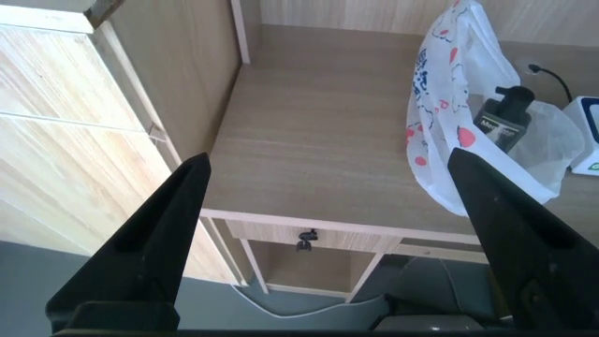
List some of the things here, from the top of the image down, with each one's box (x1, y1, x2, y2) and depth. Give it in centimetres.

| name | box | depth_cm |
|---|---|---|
| white plastic bag | [406, 0, 583, 216] | 42.3 |
| light wood cabinet | [0, 0, 252, 285] | 33.8 |

